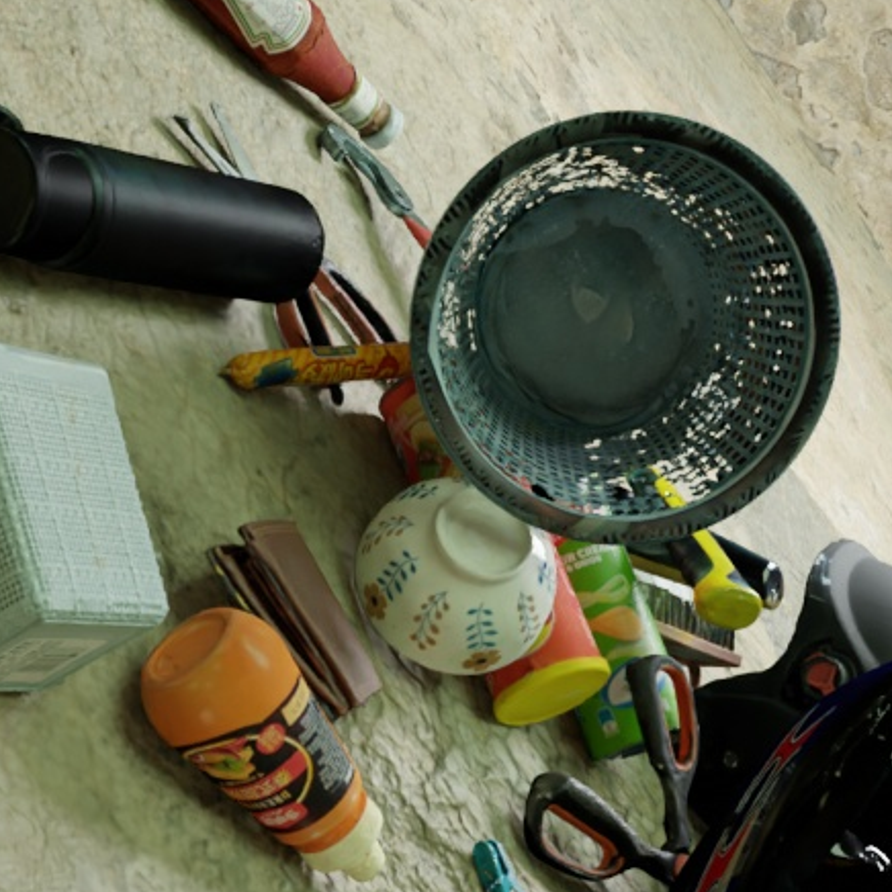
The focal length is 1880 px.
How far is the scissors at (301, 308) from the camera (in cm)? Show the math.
Edge pixels: (173, 115), (372, 381)
Real size across the view: about 20.4 cm
Apparent size = sqrt((372 - 173)^2 + (381 - 115)^2) = 332 px
Distance from the camera = focal length * real size / apparent size = 1880 * 20.4 / 332 = 115.5 cm
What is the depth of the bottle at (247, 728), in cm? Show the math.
Edge pixels: (200, 610), (362, 881)
Real size across the view: about 14.0 cm
Apparent size = sqrt((362 - 200)^2 + (881 - 610)^2) = 316 px
Distance from the camera = focal length * real size / apparent size = 1880 * 14.0 / 316 = 83.3 cm
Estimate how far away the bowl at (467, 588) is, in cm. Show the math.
Edge pixels: (352, 576), (556, 576)
Real size across the view: about 11.2 cm
Apparent size = 556 - 352 = 204 px
Distance from the camera = focal length * real size / apparent size = 1880 * 11.2 / 204 = 103.2 cm
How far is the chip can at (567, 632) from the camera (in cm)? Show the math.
Edge pixels: (403, 377), (554, 719)
Real size across the view: about 22.2 cm
Apparent size = sqrt((554 - 403)^2 + (719 - 377)^2) = 374 px
Distance from the camera = focal length * real size / apparent size = 1880 * 22.2 / 374 = 111.6 cm
